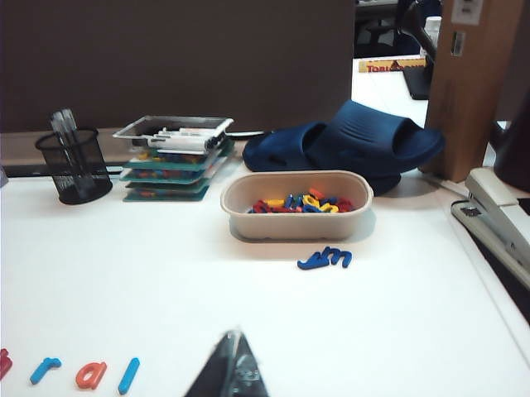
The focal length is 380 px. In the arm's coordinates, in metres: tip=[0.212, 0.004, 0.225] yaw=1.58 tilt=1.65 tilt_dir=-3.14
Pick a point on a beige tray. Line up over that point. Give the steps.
Beige tray: at (257, 186)
Spot straight below the gripper: below the image
Error right in the image ≈ -0.030 m
Error up in the image ≈ 0.419 m
Image right, in the arm's axes = (cos(yaw), sin(yaw)) = (cos(1.58), sin(1.58)) = (-0.009, 1.000)
Image up, in the arm's axes = (-sin(yaw), cos(yaw)) = (-1.000, -0.009)
Move = error right × image right + error up × image up = -0.030 × (-0.009, 1.000) + 0.419 × (-1.000, -0.009) = (-0.419, -0.034) m
Target = tip + move = (0.212, 0.004) + (-0.419, -0.034) = (-0.207, -0.030) m
Distance to move = √((-0.419)² + (-0.034)²) = 0.420 m
Lined up before moving (within 0.02 m)? 0.420 ≥ 0.02, so no
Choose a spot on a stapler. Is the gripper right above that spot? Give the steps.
Stapler: at (493, 217)
Spot straight below the gripper: below the image
Error right in the image ≈ 0.243 m
Error up in the image ≈ 0.305 m
Image right, in the arm's axes = (cos(yaw), sin(yaw)) = (cos(1.58), sin(1.58)) = (-0.009, 1.000)
Image up, in the arm's axes = (-sin(yaw), cos(yaw)) = (-1.000, -0.009)
Move = error right × image right + error up × image up = 0.243 × (-0.009, 1.000) + 0.305 × (-1.000, -0.009) = (-0.307, 0.240) m
Target = tip + move = (0.212, 0.004) + (-0.307, 0.240) = (-0.095, 0.244) m
Distance to move = √((-0.307)² + 0.240²) = 0.390 m
Lined up (within 0.02 m)? 0.390 ≥ 0.02, so no
